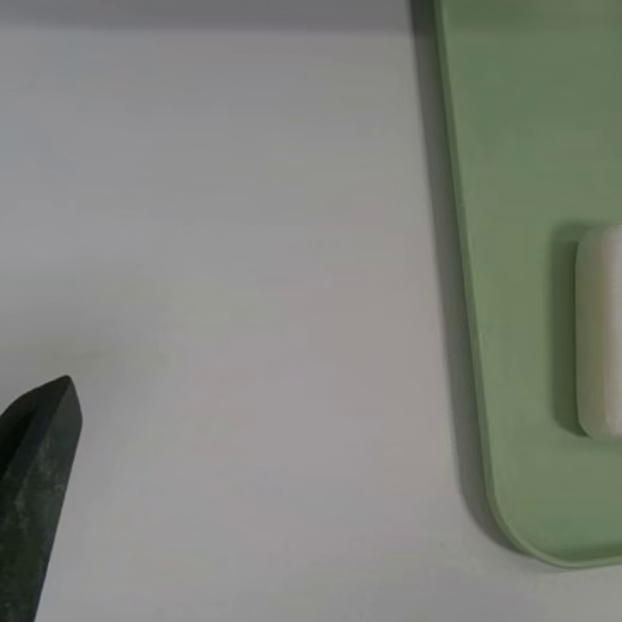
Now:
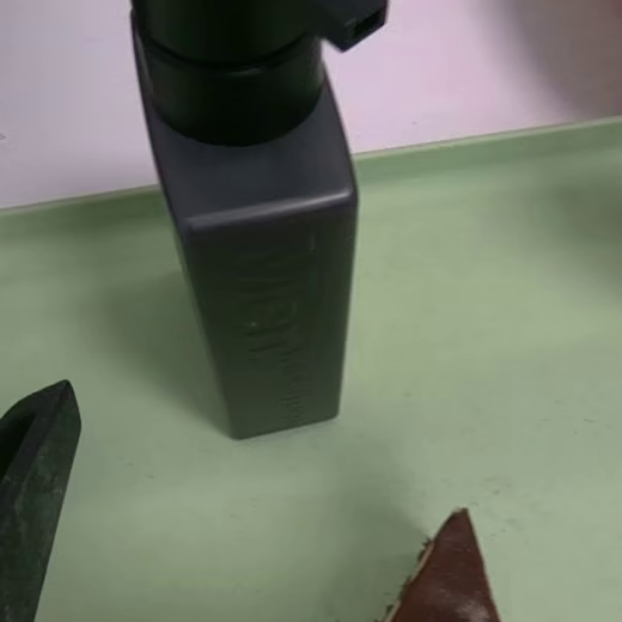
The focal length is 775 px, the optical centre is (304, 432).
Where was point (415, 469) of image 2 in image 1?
out of view
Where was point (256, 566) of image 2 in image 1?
out of view
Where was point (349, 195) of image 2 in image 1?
out of view
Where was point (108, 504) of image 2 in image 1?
out of view
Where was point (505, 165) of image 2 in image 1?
out of view
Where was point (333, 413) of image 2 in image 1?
out of view
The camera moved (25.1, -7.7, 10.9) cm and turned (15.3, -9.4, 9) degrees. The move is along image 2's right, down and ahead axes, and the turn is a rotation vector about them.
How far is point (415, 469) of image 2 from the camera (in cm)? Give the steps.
Same point in image 1: out of view, so can't triangulate
Depth ≈ 22.2 cm
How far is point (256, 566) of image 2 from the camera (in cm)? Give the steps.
Same point in image 1: out of view, so can't triangulate
Depth ≈ 21.2 cm
